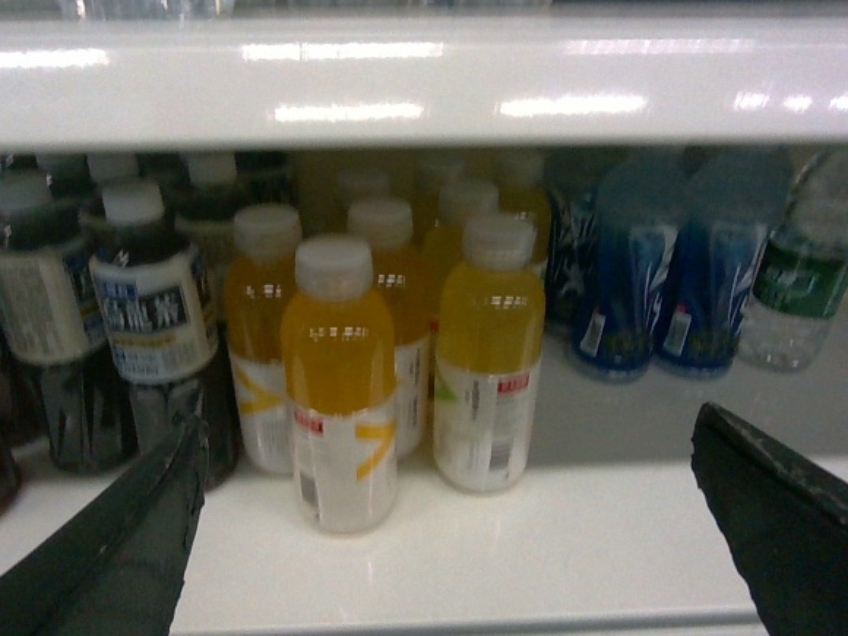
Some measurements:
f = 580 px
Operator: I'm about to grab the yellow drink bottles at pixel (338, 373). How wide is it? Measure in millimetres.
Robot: 60
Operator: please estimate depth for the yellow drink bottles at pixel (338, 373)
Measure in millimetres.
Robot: 305
